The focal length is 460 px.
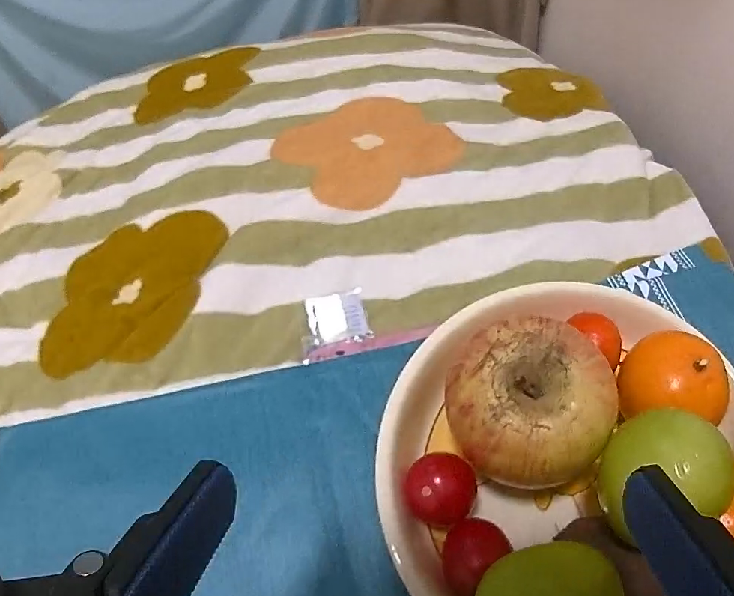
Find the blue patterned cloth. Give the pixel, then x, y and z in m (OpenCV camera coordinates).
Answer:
[285,550], at (-0.040, 0.112, 0.184)

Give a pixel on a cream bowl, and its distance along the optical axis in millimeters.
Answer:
(405, 400), 192 millimeters

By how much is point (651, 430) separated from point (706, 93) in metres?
0.85

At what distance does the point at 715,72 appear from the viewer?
23.44 inches

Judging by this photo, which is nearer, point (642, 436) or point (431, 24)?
point (642, 436)

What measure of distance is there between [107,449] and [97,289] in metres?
0.40

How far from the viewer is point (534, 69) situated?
2.785 ft

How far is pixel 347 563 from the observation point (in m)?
0.18

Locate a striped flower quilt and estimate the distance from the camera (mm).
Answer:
[300,191], 621 mm

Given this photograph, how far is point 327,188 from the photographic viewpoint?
62.3cm

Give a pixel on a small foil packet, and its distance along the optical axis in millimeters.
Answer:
(335, 314), 492 millimeters

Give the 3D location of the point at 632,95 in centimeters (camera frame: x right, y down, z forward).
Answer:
(57.7, -47.5, 84.4)

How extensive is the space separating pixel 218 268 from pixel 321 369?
0.34 m

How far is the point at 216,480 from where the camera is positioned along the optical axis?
0.325 feet

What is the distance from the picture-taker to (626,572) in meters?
0.13

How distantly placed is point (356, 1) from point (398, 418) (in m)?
1.35

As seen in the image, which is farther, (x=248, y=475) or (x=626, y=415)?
(x=248, y=475)

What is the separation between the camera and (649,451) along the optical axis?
128 mm

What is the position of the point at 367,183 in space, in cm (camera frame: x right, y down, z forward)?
(-0.2, -16.0, 63.1)

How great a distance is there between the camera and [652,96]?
78.2 cm

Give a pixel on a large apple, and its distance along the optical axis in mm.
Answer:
[529, 397], 157 mm
